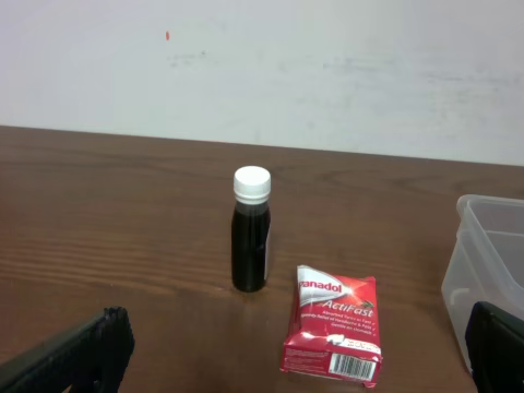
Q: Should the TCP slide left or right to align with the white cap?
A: left
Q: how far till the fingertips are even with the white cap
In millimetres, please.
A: 187
